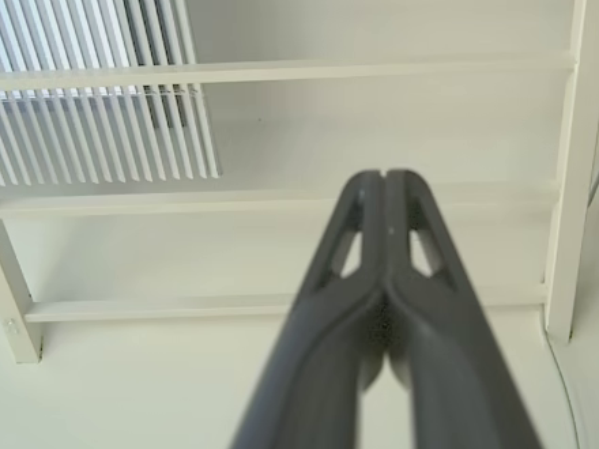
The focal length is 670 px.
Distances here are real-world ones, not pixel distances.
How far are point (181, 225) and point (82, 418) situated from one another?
34.0cm

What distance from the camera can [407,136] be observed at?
113.0cm

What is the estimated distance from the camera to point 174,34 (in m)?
0.95

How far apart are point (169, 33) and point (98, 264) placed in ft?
1.39

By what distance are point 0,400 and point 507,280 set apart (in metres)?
0.84

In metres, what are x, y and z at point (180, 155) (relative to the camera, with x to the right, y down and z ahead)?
(-0.191, -0.113, 1.099)

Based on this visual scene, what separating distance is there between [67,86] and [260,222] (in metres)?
0.37

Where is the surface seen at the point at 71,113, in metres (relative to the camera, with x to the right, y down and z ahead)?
(-0.353, -0.175, 1.057)

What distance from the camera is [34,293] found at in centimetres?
116.4

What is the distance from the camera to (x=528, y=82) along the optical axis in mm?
1046

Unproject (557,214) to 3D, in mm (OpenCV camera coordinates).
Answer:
(369, -13, 925)

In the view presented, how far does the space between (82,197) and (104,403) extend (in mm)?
339

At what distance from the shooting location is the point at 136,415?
1.13 m

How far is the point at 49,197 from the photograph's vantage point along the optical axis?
112.8cm

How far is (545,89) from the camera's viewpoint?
104.7cm

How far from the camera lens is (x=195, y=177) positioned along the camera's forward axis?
113.9 centimetres

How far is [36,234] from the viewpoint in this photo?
1.18m
